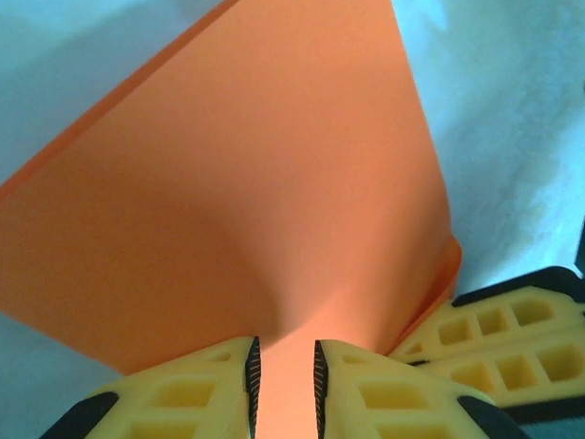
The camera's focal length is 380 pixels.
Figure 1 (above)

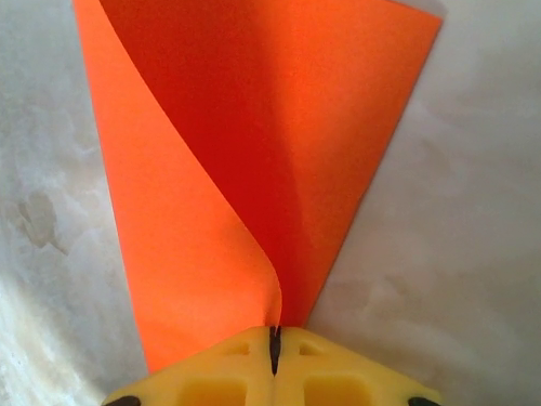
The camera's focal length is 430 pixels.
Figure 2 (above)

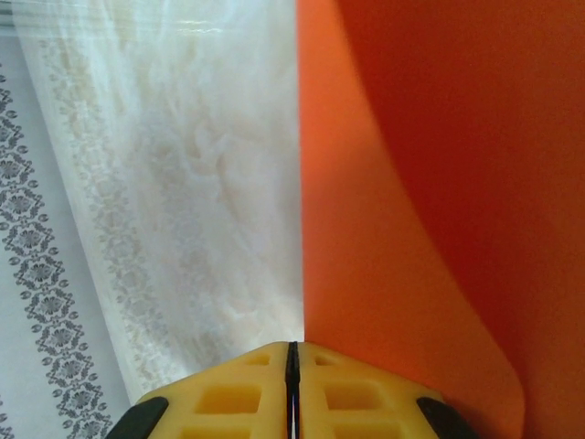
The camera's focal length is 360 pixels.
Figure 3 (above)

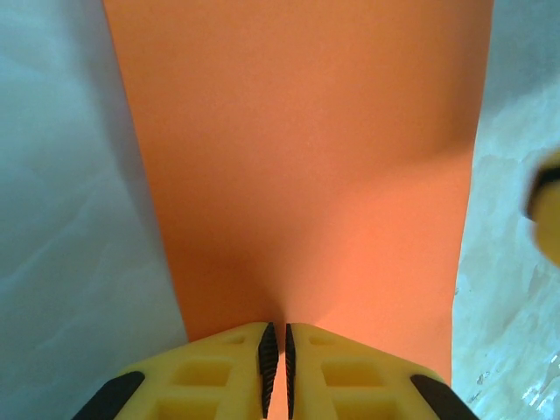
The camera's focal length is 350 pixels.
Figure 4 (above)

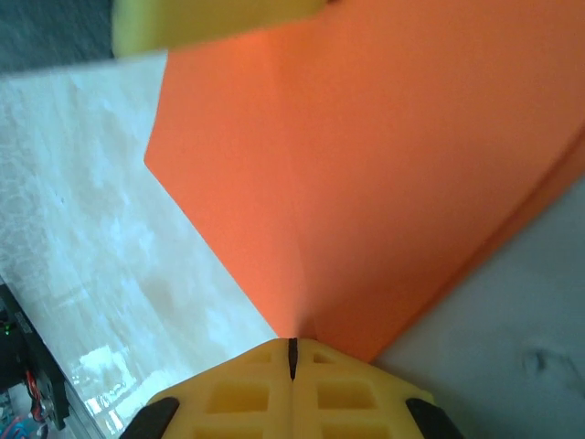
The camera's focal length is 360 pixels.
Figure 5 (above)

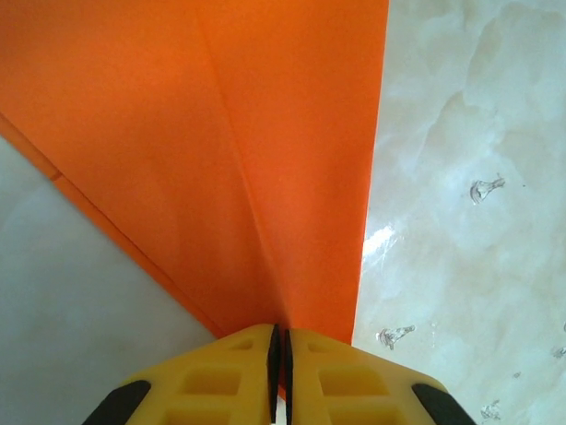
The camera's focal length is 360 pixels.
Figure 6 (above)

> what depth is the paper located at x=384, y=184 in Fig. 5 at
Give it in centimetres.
6.9 cm
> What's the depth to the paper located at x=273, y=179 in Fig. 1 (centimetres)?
8.6 cm
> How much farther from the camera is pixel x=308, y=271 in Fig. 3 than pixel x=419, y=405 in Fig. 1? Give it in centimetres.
2.2 cm
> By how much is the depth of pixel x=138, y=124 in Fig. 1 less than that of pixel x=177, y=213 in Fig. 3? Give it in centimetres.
10.4 cm
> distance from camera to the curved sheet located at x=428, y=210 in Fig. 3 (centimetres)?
6.0 cm
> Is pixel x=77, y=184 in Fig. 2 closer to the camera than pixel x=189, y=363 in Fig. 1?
no
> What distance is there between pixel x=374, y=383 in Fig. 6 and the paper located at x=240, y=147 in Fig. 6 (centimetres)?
5.8 cm
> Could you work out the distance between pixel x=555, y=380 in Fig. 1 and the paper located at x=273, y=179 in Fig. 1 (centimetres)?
9.8 cm
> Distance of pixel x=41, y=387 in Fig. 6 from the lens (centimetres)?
7.7 cm
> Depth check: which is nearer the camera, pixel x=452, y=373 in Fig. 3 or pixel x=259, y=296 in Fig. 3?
pixel x=452, y=373 in Fig. 3
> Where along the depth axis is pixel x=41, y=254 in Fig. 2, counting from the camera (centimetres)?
19.5 cm
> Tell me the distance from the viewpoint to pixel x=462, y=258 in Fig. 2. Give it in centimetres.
7.1 cm
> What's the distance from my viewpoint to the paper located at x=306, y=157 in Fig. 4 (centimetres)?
8.4 cm
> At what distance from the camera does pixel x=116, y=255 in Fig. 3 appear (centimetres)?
34.0 cm
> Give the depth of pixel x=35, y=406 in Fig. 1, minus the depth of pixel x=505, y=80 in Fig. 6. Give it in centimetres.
-3.9 cm
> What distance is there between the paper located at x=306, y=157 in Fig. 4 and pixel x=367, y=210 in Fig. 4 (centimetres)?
2.7 cm
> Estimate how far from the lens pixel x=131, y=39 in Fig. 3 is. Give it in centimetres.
15.8 cm
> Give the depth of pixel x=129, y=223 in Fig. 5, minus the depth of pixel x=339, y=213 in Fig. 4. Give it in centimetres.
5.7 cm
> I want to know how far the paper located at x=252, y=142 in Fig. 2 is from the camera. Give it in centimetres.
8.8 cm
